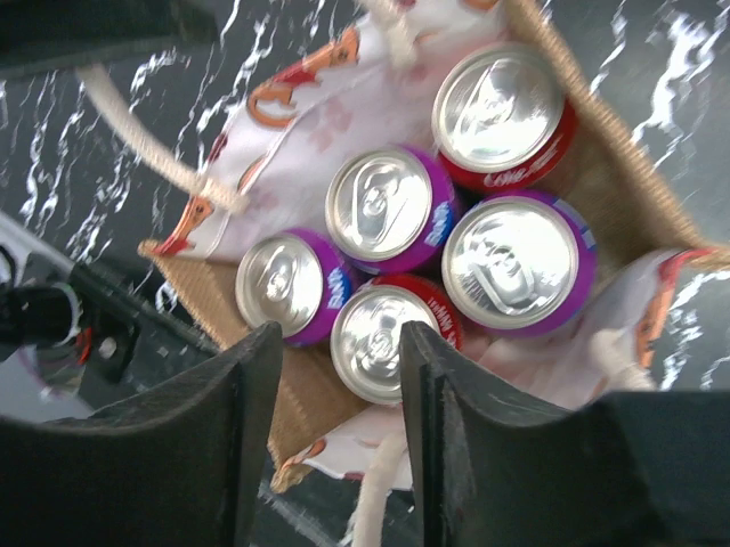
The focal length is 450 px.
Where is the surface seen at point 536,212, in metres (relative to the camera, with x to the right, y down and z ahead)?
(0.070, -0.027, 0.183)

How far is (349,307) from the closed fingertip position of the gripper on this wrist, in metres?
0.066

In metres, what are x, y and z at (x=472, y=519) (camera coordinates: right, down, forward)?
(0.017, 0.039, 0.072)

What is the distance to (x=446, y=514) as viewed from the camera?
0.089m

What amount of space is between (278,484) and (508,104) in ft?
0.603

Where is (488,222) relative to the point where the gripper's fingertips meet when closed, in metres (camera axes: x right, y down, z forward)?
(0.060, -0.040, 0.040)

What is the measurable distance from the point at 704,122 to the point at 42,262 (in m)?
0.619

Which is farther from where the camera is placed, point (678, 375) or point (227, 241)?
point (678, 375)

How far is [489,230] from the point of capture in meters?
0.189

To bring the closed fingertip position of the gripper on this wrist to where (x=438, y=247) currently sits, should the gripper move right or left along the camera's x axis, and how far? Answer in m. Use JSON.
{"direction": "right", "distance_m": 0.042}

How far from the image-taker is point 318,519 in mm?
349

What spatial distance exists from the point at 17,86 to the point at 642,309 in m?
0.695

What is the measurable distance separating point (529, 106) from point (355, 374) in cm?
13.9

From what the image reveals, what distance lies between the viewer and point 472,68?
0.193m

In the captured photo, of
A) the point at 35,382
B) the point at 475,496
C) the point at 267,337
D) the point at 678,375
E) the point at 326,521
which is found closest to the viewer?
the point at 475,496

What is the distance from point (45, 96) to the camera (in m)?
0.518

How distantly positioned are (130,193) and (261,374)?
40.6 cm

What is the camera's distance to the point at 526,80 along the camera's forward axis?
184mm

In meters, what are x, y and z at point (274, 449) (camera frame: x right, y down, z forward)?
(-0.039, 0.073, 0.190)

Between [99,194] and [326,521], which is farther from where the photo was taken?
[99,194]

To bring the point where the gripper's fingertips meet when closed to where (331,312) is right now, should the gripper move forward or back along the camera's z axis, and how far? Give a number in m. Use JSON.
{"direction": "forward", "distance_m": 0.077}

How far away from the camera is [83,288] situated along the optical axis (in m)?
0.474

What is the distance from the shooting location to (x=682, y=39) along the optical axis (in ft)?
0.847

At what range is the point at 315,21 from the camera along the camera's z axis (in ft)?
1.195

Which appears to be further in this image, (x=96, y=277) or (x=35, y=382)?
(x=35, y=382)

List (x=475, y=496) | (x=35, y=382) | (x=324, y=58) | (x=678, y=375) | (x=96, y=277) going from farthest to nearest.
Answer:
(x=35, y=382)
(x=96, y=277)
(x=678, y=375)
(x=324, y=58)
(x=475, y=496)

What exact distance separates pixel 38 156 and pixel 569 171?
1.899 feet
